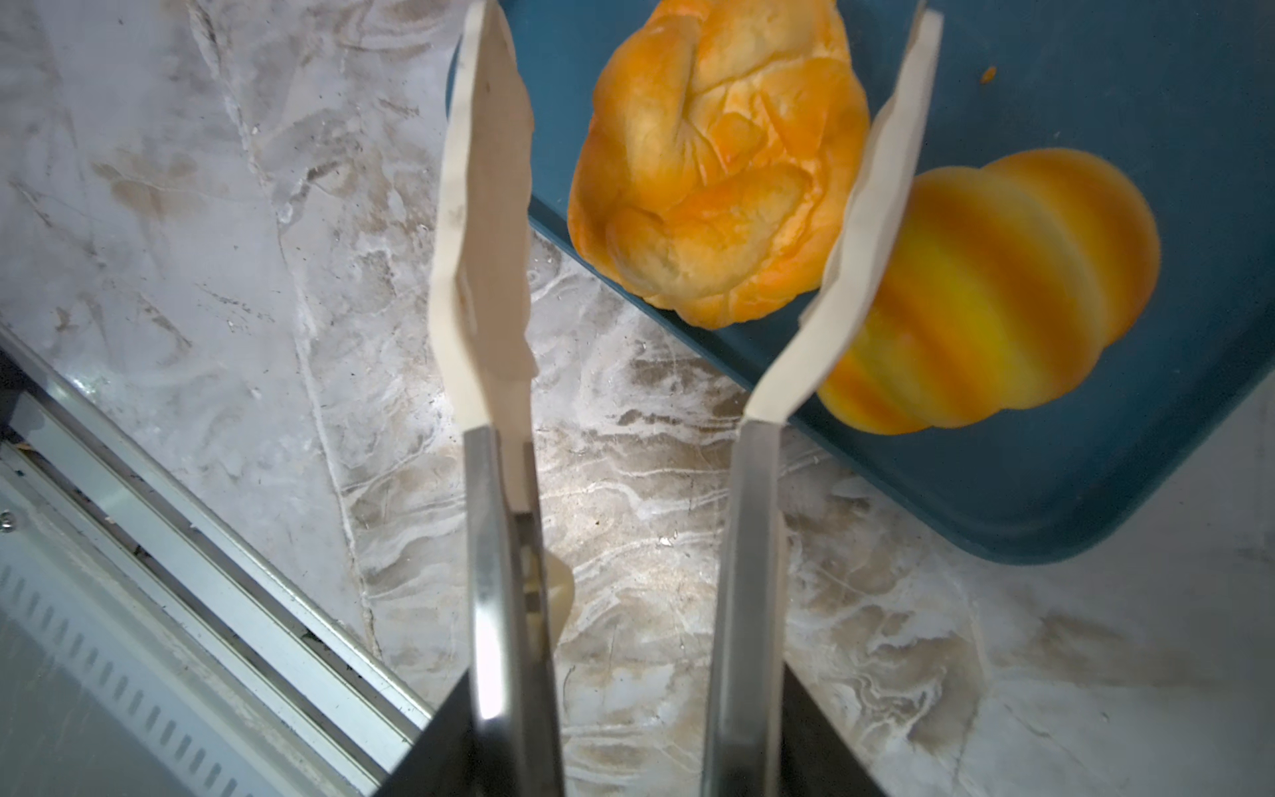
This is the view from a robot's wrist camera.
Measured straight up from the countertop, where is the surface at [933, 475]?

Around 0.000 m

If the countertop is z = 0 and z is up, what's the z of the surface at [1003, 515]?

Around 0.000 m

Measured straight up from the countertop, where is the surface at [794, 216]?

Around 0.049 m

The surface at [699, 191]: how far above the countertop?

Around 0.050 m

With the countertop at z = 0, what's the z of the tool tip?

Around 0.086 m

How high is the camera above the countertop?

Around 0.175 m

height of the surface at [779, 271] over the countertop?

Around 0.044 m

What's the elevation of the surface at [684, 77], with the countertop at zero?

Around 0.053 m

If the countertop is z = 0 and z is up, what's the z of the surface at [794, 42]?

Around 0.047 m

